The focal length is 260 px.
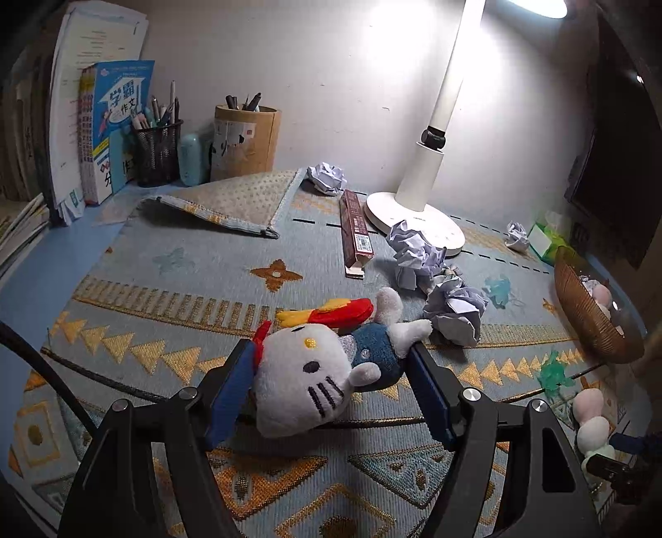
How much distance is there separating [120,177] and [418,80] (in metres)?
0.498

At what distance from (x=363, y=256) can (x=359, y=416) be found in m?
0.147

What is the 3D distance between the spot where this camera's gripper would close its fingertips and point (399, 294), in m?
0.124

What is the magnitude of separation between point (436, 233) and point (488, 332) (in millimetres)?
156

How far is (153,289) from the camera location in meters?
0.172

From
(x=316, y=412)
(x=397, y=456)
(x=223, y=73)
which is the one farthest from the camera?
(x=223, y=73)

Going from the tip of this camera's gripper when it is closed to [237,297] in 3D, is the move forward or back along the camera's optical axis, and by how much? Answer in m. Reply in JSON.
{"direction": "forward", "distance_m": 0.058}

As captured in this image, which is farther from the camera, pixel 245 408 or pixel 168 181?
pixel 168 181

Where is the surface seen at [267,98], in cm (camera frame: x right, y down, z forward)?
(-9.2, -27.1, 31.1)

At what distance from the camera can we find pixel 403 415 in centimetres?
14.1

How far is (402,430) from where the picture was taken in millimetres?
132

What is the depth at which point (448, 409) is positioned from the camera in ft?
0.220

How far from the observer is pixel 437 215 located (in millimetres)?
373

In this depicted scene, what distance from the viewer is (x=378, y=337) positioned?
11.1 cm

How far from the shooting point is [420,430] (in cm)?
13.3

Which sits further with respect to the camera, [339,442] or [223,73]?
[223,73]

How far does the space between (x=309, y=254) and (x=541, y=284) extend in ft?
1.335

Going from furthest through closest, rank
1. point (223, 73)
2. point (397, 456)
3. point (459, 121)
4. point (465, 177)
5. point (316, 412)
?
point (465, 177)
point (459, 121)
point (223, 73)
point (397, 456)
point (316, 412)

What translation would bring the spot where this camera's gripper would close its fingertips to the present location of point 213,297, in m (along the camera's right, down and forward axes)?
(-0.088, -0.018, 0.052)

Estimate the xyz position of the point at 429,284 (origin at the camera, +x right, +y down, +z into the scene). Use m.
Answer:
(0.098, 0.008, 0.234)

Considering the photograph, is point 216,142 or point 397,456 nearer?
point 397,456

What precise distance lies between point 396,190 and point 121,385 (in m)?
0.458

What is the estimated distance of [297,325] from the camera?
0.413ft

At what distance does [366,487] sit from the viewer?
102 mm

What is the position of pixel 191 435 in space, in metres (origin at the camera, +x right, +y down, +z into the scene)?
(-0.038, 0.044, 0.053)

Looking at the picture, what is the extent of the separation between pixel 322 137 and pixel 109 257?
13.34 inches

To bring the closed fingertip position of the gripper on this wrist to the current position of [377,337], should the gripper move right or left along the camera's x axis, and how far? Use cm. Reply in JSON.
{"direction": "right", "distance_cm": 2.2}
